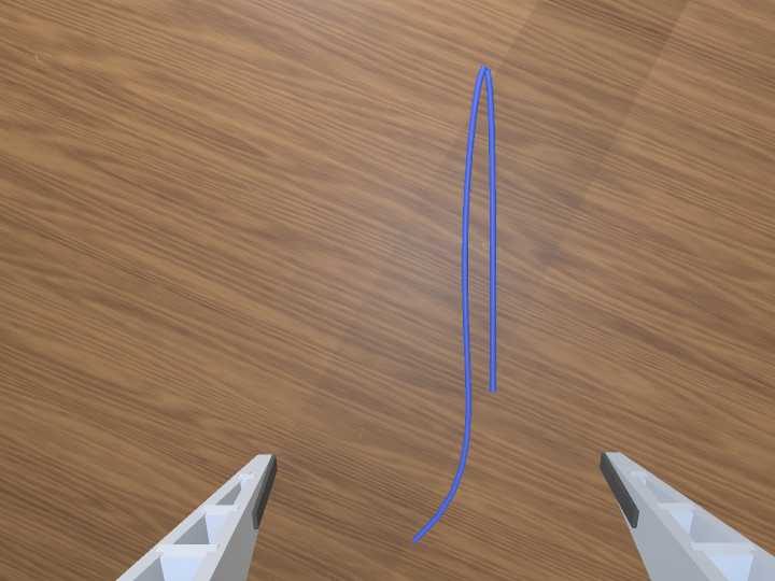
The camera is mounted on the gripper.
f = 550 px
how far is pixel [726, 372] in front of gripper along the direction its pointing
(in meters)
0.231 m
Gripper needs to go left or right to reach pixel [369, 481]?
left
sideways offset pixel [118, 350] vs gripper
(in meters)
0.236 m to the left
